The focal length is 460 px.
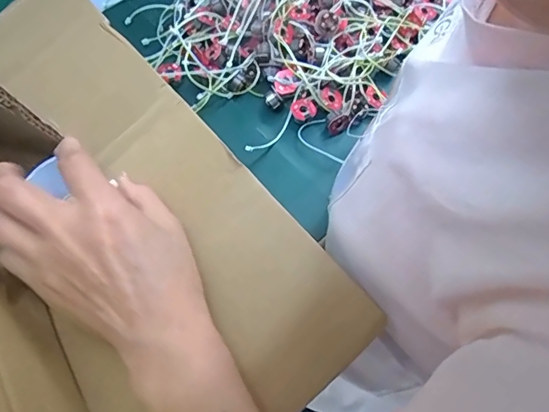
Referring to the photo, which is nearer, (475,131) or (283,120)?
(475,131)

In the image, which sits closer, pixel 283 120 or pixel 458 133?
pixel 458 133

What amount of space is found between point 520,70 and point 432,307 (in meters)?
0.104

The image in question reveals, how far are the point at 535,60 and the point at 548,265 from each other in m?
0.069

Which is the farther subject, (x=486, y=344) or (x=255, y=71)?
(x=255, y=71)

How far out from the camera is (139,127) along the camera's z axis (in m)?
0.319

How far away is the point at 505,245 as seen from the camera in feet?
0.460

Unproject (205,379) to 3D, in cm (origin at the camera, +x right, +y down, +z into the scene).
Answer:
(-3.3, 8.4, 22.2)

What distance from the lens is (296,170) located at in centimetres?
37.2

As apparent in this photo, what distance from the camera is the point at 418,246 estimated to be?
0.193 metres

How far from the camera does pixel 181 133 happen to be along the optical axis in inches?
12.18

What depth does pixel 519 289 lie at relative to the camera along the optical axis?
0.135 m

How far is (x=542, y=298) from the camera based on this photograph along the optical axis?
12.7 cm

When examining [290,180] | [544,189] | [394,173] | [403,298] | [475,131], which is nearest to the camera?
[544,189]

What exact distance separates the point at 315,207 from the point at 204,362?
0.544 ft

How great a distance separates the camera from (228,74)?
38.6 cm

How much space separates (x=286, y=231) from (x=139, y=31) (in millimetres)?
263

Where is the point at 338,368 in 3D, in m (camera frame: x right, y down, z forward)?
(0.035, 0.087, 0.247)

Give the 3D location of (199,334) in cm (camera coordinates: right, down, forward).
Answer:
(-3.8, 6.5, 23.3)

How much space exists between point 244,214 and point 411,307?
4.13 inches

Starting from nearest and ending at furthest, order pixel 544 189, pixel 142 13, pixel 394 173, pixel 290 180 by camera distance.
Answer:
pixel 544 189 < pixel 394 173 < pixel 290 180 < pixel 142 13

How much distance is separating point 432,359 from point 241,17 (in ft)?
1.027

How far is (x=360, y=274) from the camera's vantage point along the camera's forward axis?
26.9 centimetres
